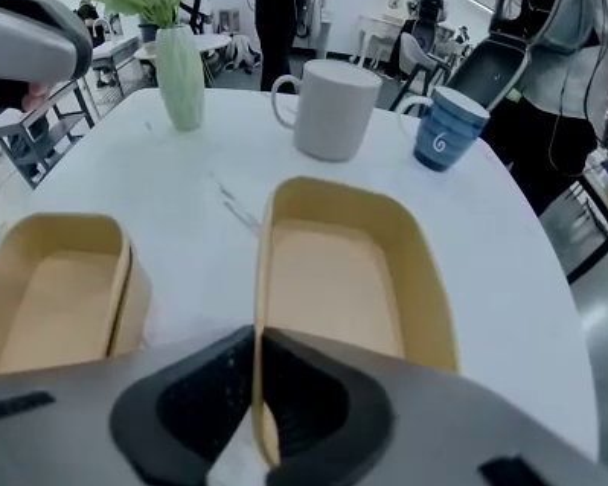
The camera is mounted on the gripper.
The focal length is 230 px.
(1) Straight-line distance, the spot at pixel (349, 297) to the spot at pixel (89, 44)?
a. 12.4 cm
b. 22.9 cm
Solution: b. 22.9 cm
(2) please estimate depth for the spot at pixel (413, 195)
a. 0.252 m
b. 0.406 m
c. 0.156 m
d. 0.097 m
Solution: a. 0.252 m
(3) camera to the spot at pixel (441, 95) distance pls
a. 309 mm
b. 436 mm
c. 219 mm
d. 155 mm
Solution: c. 219 mm
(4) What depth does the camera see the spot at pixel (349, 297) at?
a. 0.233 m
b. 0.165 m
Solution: b. 0.165 m
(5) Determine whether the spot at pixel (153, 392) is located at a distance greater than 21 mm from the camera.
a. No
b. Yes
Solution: b. Yes
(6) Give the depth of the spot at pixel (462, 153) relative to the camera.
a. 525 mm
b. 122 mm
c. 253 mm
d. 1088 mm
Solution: c. 253 mm
